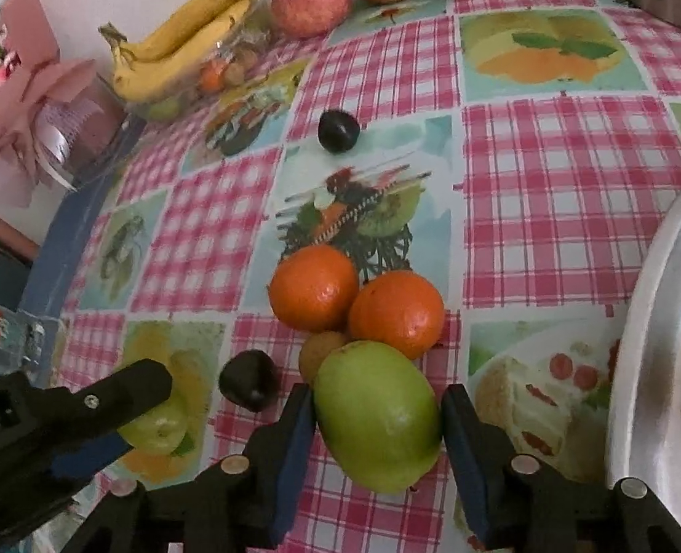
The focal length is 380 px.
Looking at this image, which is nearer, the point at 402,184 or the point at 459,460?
the point at 459,460

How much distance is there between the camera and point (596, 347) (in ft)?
0.381

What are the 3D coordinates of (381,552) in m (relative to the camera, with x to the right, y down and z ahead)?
(0.014, 0.108, 0.119)

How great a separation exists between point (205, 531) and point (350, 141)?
0.676 ft

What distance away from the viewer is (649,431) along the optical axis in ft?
0.276

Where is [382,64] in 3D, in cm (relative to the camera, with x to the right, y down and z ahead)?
(2.7, -15.6, 24.5)

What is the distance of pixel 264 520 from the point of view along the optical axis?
0.064 metres

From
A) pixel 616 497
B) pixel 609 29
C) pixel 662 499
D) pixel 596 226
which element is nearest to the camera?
pixel 616 497

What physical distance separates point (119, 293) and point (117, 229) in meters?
0.093

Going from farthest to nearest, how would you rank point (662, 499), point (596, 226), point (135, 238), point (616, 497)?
1. point (135, 238)
2. point (596, 226)
3. point (662, 499)
4. point (616, 497)

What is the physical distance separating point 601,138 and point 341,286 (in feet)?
0.490

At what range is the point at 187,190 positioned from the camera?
296 millimetres

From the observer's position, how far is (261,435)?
0.092 metres

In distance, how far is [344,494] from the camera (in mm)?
137

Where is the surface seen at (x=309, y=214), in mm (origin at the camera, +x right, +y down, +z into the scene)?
(-18, -35, 214)

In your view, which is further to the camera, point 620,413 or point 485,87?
point 485,87

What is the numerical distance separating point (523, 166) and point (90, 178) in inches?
23.89

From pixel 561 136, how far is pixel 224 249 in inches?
8.24

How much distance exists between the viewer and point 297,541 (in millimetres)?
135

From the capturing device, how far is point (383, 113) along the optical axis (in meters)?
0.222

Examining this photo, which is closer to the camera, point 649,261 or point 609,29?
point 649,261

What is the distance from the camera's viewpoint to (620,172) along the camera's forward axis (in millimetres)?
136

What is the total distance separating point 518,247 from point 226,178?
8.42 inches
